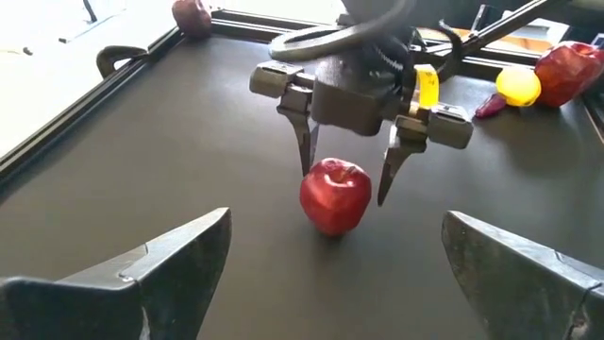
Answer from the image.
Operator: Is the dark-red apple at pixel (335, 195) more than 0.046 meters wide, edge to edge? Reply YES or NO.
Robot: YES
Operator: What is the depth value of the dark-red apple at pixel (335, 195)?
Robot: 0.266 meters
